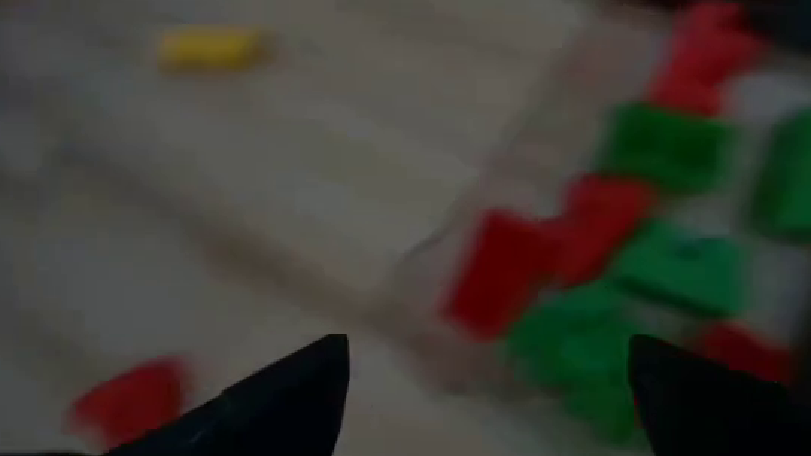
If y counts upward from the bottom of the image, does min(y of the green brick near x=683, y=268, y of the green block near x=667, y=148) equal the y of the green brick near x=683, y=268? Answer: yes
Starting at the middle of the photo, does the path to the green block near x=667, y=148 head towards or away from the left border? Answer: away from
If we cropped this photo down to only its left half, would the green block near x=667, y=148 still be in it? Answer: no
